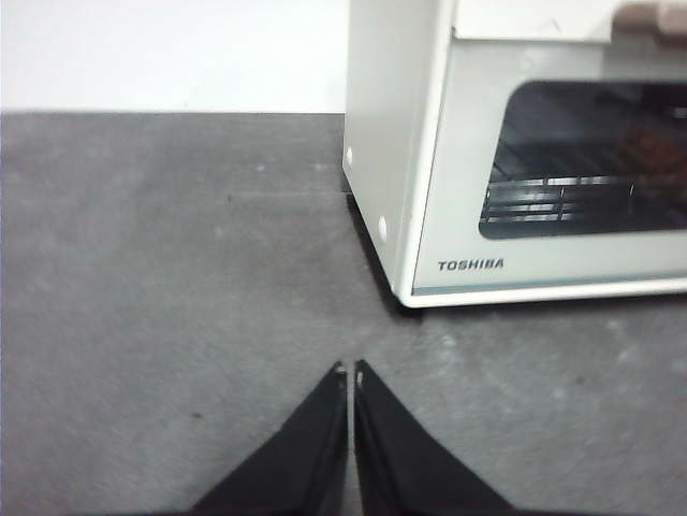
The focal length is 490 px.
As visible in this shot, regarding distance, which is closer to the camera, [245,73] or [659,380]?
[659,380]

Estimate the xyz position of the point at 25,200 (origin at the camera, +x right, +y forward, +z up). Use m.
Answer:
(-0.289, 0.433, 0.051)

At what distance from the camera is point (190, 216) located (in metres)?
0.426

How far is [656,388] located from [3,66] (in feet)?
2.487

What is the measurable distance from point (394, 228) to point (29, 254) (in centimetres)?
27.5

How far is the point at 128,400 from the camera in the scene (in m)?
0.257

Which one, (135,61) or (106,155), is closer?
(106,155)

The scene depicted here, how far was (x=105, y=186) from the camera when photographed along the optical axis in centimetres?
46.5

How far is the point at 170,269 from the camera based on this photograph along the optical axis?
0.357 m

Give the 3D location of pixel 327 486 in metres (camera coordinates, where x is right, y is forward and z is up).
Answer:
(-0.004, 0.082, -0.038)

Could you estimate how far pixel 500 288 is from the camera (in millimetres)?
302

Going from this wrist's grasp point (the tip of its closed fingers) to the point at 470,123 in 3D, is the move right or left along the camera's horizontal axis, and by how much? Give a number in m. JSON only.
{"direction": "right", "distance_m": 0.057}

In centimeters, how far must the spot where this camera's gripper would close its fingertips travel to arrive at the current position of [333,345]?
17.1

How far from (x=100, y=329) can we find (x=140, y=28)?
46.0 centimetres

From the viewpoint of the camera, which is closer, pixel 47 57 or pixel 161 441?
pixel 161 441

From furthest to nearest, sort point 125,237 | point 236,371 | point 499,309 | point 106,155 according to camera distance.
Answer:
point 106,155 → point 125,237 → point 499,309 → point 236,371

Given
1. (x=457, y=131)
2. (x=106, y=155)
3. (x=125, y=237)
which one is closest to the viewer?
(x=457, y=131)

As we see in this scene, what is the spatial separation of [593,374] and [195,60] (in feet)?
1.919

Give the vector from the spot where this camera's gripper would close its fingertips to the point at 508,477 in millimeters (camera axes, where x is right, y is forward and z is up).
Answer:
(74, 100, -77)

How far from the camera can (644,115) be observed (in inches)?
10.13

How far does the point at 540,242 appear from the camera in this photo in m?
0.288

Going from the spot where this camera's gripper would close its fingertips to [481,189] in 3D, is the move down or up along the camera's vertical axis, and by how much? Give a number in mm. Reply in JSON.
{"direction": "up", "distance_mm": 64}

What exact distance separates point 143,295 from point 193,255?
5.6 cm

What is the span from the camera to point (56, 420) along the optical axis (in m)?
0.243

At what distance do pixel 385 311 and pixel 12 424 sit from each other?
21.6 cm

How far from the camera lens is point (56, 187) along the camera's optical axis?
18.00 inches

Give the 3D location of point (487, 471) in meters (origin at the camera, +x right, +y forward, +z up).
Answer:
(0.065, 0.235, -0.102)
